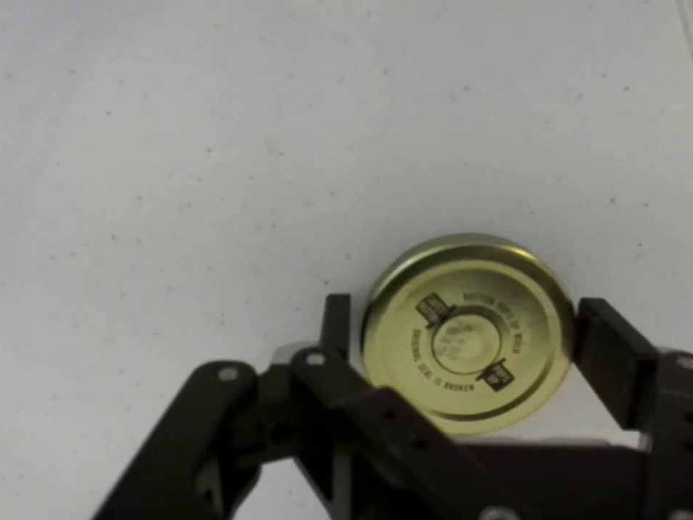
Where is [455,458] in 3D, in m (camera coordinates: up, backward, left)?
(-0.031, -0.081, -0.017)

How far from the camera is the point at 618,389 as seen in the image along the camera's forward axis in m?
0.135

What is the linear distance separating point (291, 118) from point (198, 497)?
11.1cm

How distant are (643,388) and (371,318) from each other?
0.075 metres

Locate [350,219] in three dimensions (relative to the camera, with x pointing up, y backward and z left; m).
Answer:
(0.013, -0.167, -0.001)

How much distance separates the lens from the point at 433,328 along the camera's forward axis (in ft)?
0.520

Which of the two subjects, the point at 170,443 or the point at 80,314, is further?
the point at 80,314

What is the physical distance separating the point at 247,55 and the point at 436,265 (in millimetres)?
82

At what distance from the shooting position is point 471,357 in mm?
160

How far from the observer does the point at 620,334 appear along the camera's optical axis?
13.4 centimetres

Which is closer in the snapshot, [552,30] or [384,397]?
[384,397]

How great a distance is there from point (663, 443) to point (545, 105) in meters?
0.111

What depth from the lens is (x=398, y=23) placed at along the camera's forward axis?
15.5cm

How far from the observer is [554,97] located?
0.162 metres

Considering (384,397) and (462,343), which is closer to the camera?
(384,397)

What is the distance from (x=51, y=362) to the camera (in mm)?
171

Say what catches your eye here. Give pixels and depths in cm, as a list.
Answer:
- lid (465, 339): 15.9 cm

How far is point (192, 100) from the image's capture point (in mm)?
157
